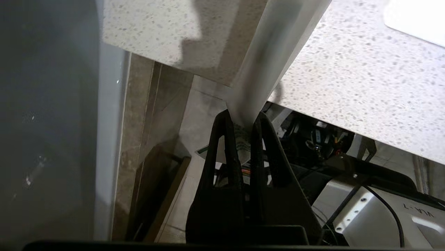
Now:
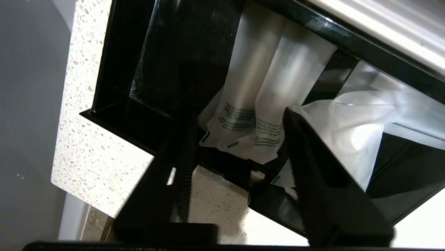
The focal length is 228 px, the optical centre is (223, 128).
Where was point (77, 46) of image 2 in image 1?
out of view
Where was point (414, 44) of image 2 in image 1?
out of view
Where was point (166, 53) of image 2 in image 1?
out of view
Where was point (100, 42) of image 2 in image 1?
out of view
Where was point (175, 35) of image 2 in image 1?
out of view
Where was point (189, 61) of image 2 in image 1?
out of view
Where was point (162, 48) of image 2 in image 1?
out of view
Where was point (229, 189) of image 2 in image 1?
out of view
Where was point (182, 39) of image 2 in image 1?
out of view
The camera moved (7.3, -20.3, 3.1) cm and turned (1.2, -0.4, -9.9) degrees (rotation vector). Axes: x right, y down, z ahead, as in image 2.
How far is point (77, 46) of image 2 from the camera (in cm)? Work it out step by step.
Same point in image 1: out of view, so can't triangulate
Depth by eye ≈ 19.3 cm
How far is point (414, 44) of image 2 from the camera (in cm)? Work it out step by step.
Same point in image 1: out of view, so can't triangulate
Depth by eye ≈ 8.7 cm
